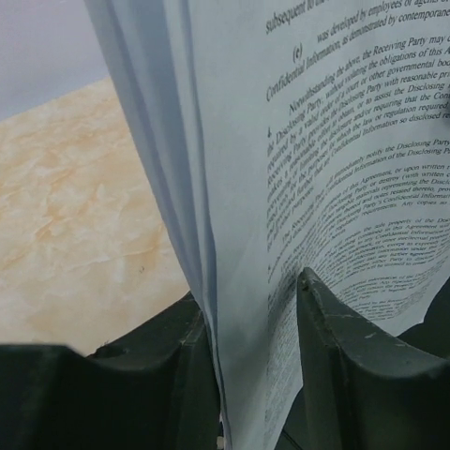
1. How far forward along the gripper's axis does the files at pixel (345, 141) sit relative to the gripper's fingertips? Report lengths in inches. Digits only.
1.1
